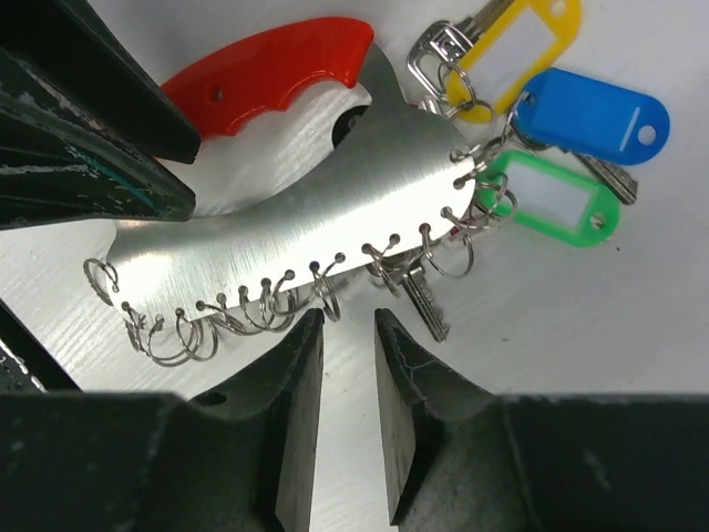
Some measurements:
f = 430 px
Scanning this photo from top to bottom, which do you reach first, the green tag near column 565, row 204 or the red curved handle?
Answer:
the red curved handle
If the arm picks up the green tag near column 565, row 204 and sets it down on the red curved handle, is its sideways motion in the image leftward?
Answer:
yes
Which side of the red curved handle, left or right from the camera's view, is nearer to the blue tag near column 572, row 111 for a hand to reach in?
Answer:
right
